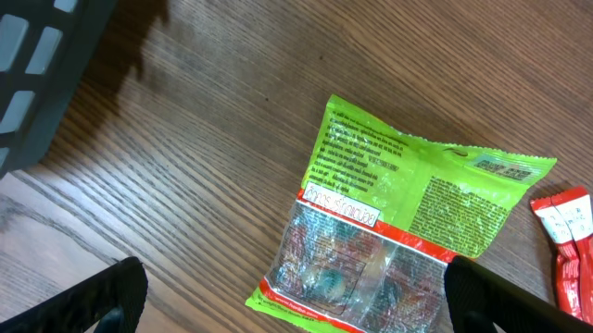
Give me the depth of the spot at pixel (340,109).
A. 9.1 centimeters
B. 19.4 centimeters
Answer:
B
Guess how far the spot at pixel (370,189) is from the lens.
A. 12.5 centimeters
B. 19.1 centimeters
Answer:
B
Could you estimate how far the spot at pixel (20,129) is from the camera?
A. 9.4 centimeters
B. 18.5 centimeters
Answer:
B
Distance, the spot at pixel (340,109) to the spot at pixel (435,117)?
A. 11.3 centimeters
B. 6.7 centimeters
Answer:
B
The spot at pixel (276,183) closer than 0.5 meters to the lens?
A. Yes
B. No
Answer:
A
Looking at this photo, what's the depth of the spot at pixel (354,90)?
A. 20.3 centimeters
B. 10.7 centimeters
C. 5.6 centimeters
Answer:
A
